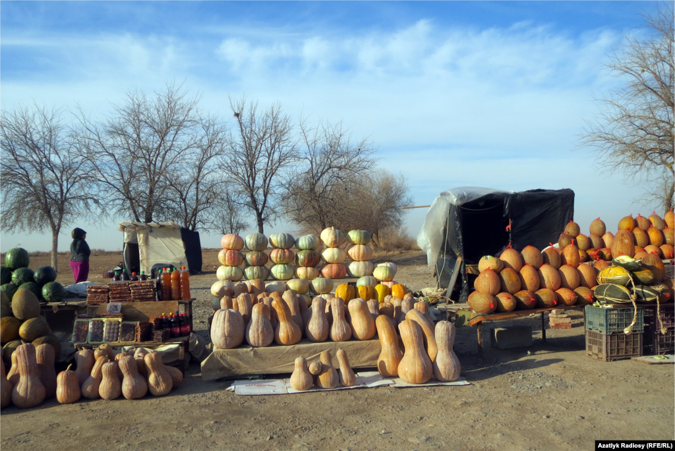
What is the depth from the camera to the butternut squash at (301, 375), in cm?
544.9
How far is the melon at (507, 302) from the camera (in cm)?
698.0
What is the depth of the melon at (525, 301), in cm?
707.0
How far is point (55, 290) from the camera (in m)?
7.117
